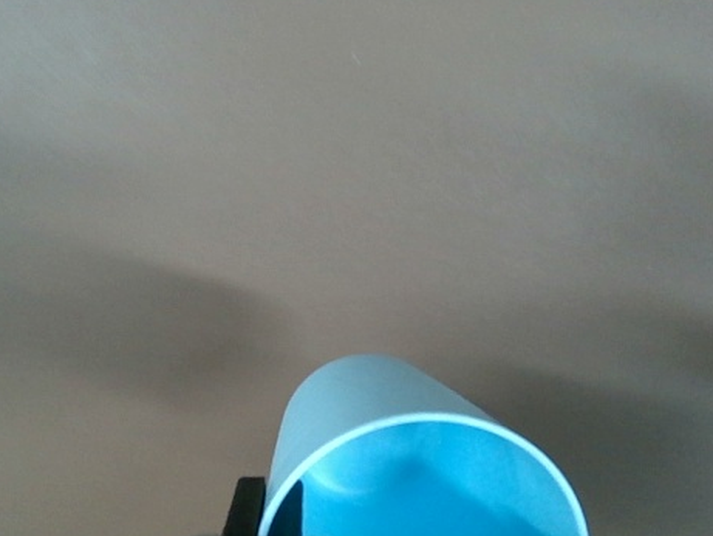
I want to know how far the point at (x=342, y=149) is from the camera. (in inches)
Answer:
13.1 inches
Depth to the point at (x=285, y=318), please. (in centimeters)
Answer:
34.5 centimeters
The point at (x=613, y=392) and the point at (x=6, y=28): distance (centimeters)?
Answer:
39.8 centimeters
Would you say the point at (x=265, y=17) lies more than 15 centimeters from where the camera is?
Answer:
yes
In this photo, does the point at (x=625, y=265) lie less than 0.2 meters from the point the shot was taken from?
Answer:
no
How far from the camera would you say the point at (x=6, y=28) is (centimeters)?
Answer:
31.3 centimeters
